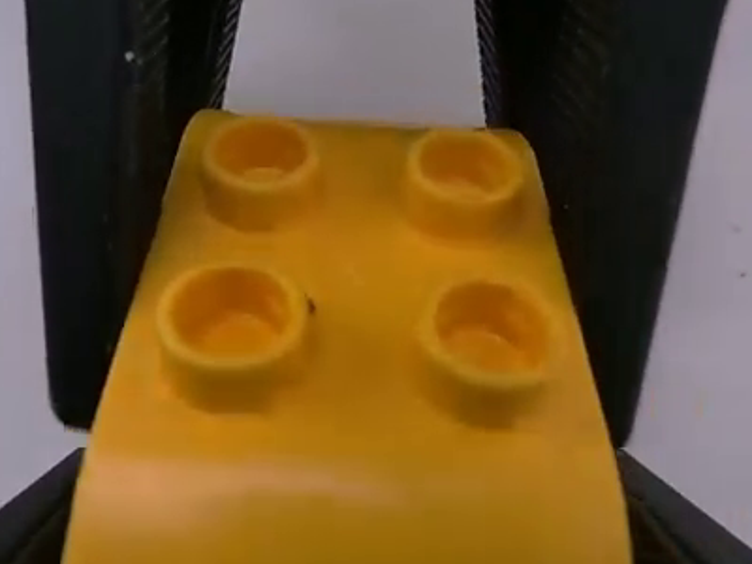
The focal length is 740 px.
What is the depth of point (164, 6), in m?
0.061
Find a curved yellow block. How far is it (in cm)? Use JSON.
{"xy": [348, 459], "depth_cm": 4.9}
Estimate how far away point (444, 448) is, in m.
0.050
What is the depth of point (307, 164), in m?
0.065
